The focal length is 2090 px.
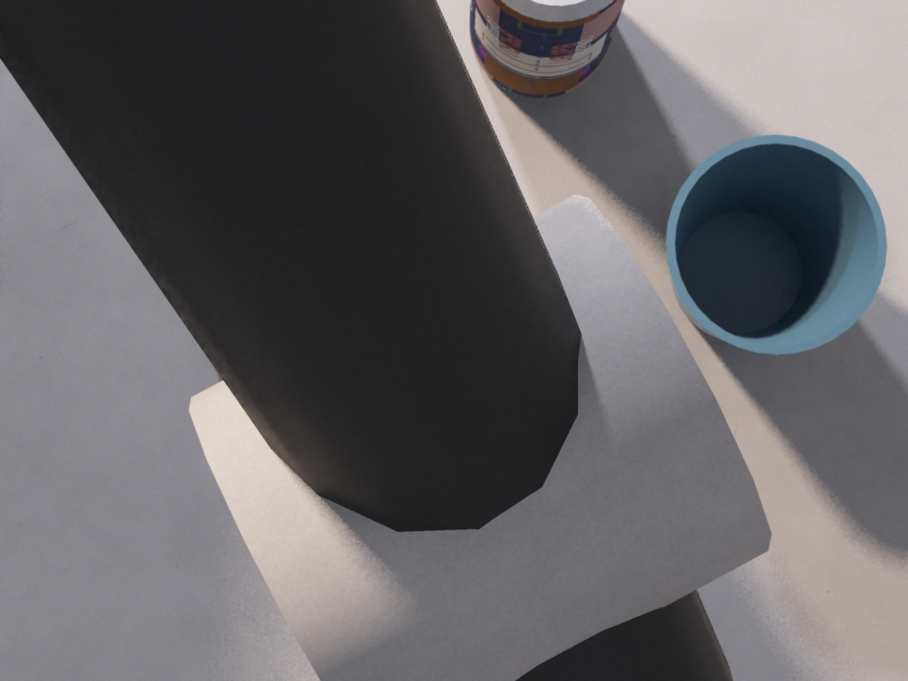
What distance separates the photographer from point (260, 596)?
771mm

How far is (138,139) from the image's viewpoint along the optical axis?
0.918 ft

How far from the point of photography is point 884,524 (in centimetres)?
77.4

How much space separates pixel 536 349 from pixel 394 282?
1.60 inches

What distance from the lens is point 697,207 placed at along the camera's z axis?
738 millimetres

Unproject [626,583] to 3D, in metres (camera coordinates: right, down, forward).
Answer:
(0.031, 0.043, 0.372)

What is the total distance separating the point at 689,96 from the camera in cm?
78.6

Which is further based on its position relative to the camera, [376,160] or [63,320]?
[63,320]

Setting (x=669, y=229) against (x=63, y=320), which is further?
(x=63, y=320)

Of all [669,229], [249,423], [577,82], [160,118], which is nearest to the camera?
[160,118]

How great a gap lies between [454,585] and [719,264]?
434 mm

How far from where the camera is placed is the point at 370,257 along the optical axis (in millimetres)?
304

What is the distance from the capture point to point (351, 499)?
35.4 centimetres

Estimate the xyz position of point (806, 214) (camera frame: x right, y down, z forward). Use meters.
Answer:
(0.126, -0.045, 0.749)

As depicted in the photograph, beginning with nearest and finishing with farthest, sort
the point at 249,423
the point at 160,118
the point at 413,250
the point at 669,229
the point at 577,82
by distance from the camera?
the point at 160,118, the point at 413,250, the point at 249,423, the point at 669,229, the point at 577,82

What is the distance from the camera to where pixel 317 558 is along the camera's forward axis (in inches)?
14.07

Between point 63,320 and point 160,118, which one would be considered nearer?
point 160,118

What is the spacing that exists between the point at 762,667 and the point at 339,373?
1.577ft

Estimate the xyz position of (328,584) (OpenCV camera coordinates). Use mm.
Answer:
(-21, 42, 357)

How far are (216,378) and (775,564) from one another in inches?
8.58

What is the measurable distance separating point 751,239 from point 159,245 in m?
0.499

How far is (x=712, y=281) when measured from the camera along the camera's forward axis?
2.547ft

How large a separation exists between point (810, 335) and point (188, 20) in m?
0.465
